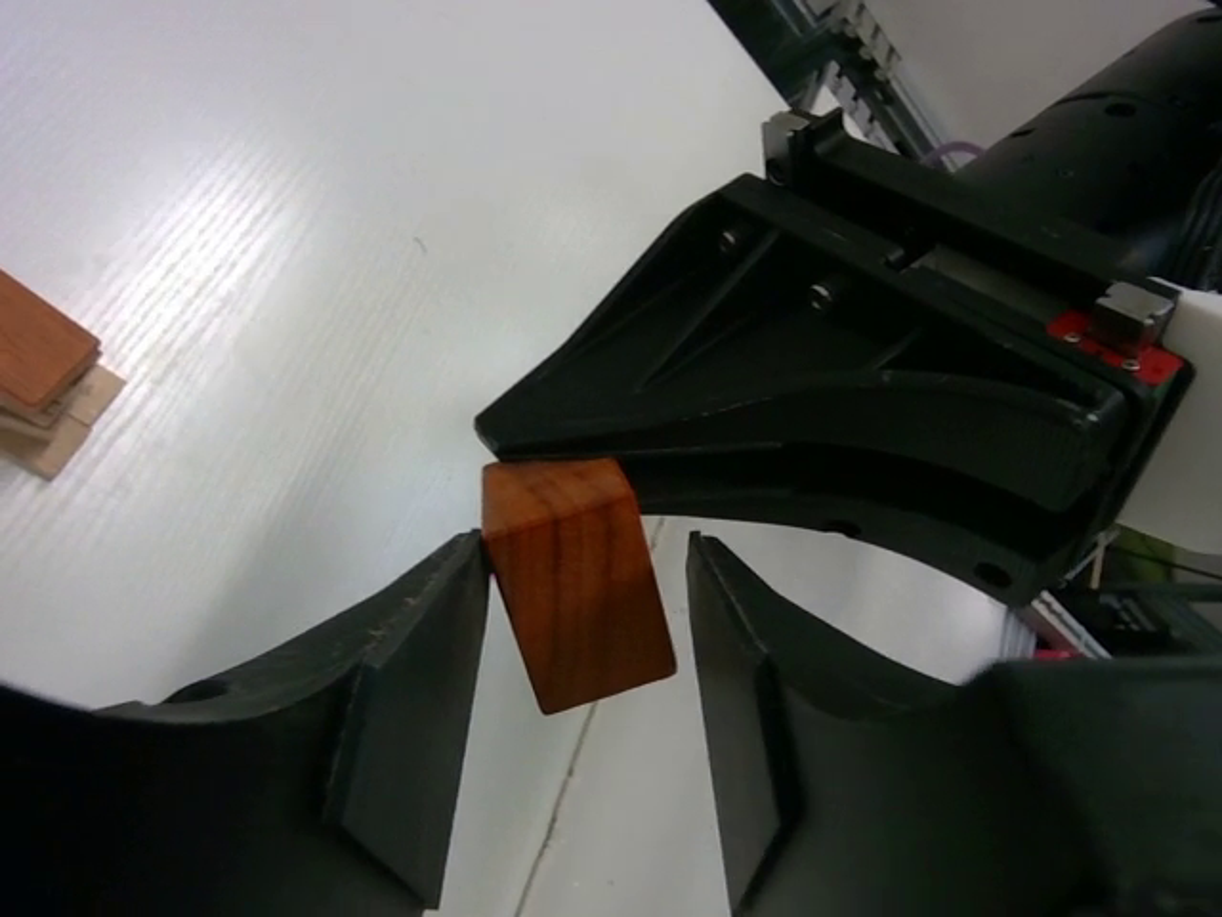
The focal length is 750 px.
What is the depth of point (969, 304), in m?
0.135
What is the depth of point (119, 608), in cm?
32.3
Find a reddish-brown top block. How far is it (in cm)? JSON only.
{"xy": [562, 520], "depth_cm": 14.0}
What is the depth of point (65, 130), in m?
0.328
